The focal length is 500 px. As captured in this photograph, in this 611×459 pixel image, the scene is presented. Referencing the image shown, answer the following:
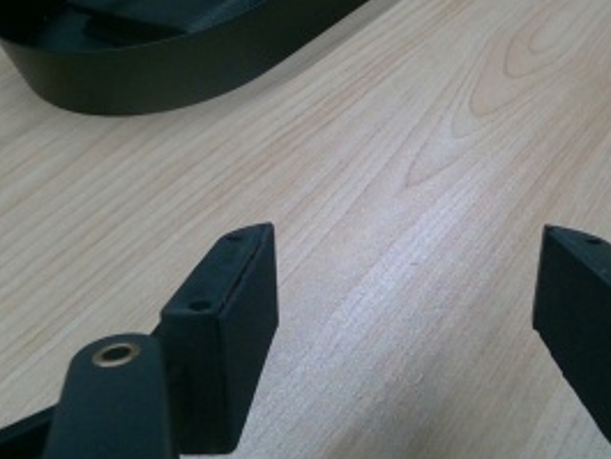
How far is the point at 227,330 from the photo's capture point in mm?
73

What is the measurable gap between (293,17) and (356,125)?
2.58 inches

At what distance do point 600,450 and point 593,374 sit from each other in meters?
0.052

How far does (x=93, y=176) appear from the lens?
203 mm

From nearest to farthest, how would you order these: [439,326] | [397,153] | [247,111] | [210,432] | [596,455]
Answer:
1. [210,432]
2. [596,455]
3. [439,326]
4. [397,153]
5. [247,111]

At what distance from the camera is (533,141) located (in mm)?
178

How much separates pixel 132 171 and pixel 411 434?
142mm

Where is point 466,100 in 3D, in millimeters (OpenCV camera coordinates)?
(66, -53, 198)

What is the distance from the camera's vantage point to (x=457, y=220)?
16.1 centimetres

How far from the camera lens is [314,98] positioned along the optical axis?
21.4 centimetres

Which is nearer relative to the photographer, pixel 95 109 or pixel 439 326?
pixel 439 326

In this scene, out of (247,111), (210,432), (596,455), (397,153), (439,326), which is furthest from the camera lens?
(247,111)

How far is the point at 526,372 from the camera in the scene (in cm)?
12.6

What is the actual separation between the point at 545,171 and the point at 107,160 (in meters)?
0.167

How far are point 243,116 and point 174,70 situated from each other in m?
0.033

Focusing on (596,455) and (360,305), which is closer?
(596,455)

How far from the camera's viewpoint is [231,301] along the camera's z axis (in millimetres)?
75

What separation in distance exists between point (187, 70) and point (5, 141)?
84mm

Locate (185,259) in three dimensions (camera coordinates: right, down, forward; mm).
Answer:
(-39, 10, 169)

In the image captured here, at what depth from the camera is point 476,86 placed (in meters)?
0.203

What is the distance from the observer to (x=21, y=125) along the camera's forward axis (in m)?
0.231

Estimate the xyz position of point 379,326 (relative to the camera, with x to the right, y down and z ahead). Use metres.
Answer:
(0.021, 0.028, 0.142)
